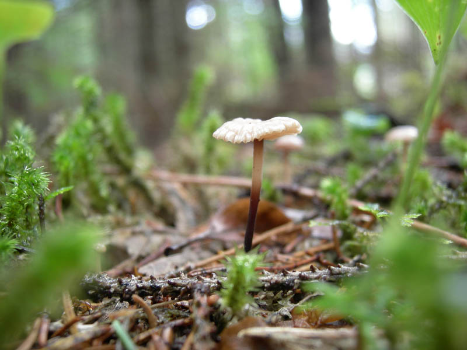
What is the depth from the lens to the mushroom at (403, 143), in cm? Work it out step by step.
Edge pixels: (401, 125), (402, 168)
True size parallel to the image plane ≈ 2.4 cm
Size in pixels = √((402 − 401)² + (168 − 125)²) = 43 px
Focal length ≈ 510 px
Distance from the camera = focal length × true size ÷ size in pixels = 510 × 2.4 ÷ 43 = 28.5 cm
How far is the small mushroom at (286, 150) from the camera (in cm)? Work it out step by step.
Edge pixels: (279, 137), (289, 182)
True size parallel to the image plane ≈ 2.4 cm
Size in pixels = √((289 − 279)² + (182 − 137)²) = 46 px
Distance from the camera = focal length × true size ÷ size in pixels = 510 × 2.4 ÷ 46 = 26.6 cm
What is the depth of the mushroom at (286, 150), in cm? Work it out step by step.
Edge pixels: (279, 137), (289, 182)
True size parallel to the image plane ≈ 2.4 cm
Size in pixels = √((289 − 279)² + (182 − 137)²) = 46 px
Distance from the camera = focal length × true size ÷ size in pixels = 510 × 2.4 ÷ 46 = 26.6 cm
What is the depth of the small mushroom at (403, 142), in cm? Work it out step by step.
Edge pixels: (416, 127), (400, 165)
True size parallel to the image plane ≈ 2.3 cm
Size in pixels = √((416 − 400)² + (165 − 127)²) = 41 px
Distance from the camera = focal length × true size ÷ size in pixels = 510 × 2.3 ÷ 41 = 28.6 cm
